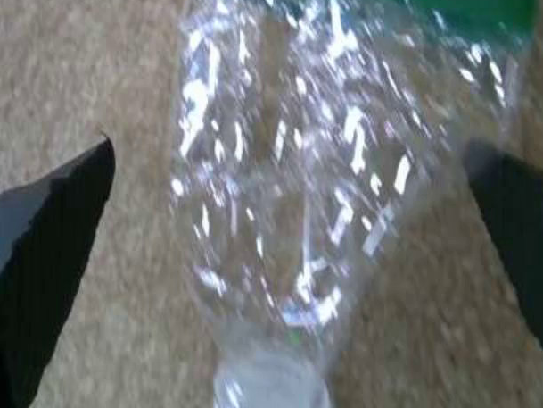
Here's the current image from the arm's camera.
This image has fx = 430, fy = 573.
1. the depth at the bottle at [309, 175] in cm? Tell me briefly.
13.7cm from the camera.
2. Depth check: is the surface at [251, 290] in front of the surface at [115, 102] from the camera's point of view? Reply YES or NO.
YES
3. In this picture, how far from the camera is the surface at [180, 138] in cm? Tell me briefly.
Its depth is about 15.7cm.
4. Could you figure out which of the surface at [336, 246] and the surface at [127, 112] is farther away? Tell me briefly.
The surface at [127, 112] sits farther back.
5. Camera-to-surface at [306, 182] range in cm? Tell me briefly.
I'd estimate 13.7cm.
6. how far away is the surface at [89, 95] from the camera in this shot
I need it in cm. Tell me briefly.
Looks like 17.7cm.
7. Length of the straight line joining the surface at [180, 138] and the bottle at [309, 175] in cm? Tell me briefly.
Best guess: 5.1cm.
